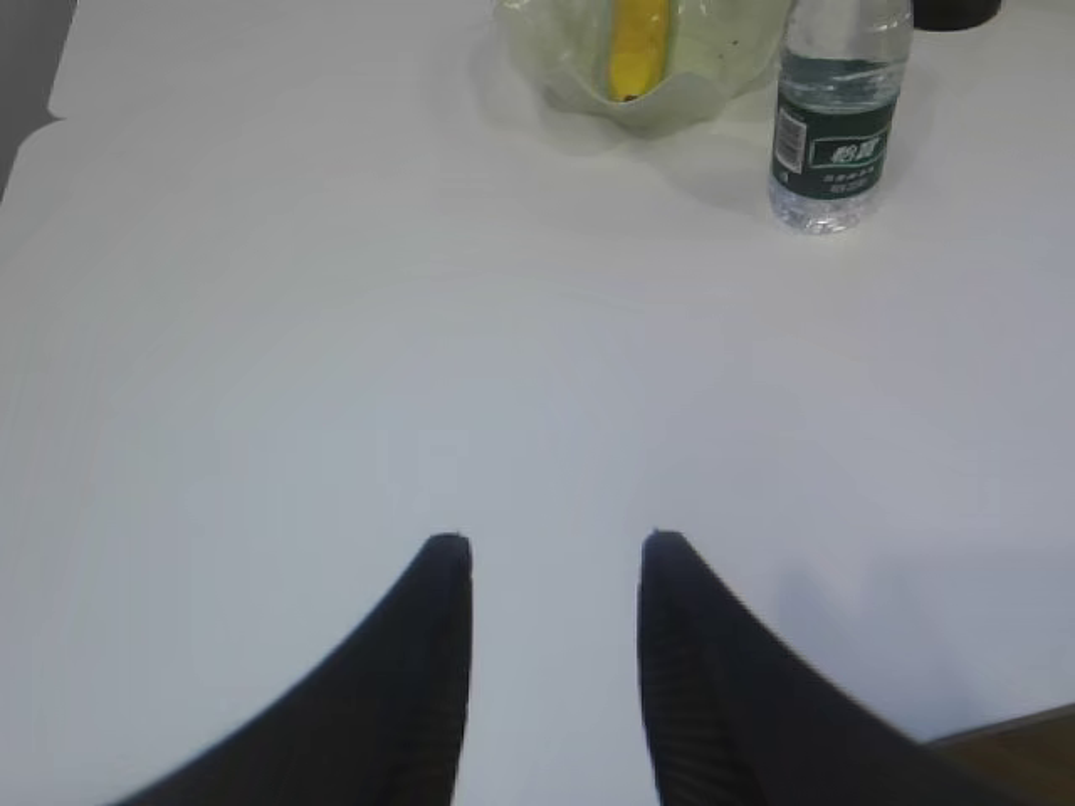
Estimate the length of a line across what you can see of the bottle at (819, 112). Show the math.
Physical span ≈ 5.9 cm
Edges: (774, 108), (893, 119)
Apparent span = sqrt((893 - 774)^2 + (119 - 108)^2) = 120 px
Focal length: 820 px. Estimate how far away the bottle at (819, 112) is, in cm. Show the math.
Distance = focal length * physical span / apparent span = 820 * 5.9 / 120 = 40.3 cm
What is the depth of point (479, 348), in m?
0.455
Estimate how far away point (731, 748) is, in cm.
6.8
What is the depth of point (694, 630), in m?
0.089
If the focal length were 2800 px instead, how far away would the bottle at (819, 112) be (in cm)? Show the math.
Distance = focal length * physical span / apparent span = 2800 * 5.9 / 120 = 137.7 cm
